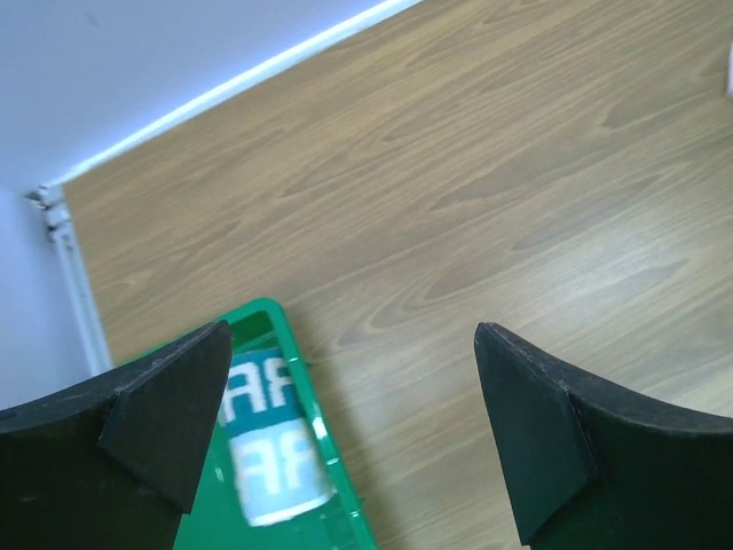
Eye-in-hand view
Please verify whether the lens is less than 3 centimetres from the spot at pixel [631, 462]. no
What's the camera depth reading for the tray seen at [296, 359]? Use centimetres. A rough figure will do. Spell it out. thirty-seven centimetres
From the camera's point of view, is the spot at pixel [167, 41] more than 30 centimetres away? yes
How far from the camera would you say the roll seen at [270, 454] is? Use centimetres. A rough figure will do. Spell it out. thirty-four centimetres
